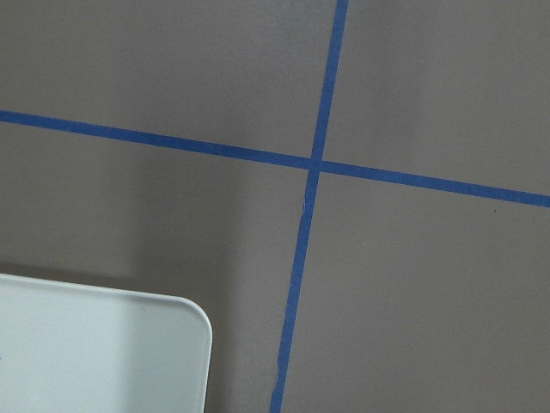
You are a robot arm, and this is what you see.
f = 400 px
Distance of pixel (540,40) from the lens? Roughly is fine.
Around 14 inches.
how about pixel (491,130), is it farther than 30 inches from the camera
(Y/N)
N.
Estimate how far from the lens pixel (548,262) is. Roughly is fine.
Around 14 inches.
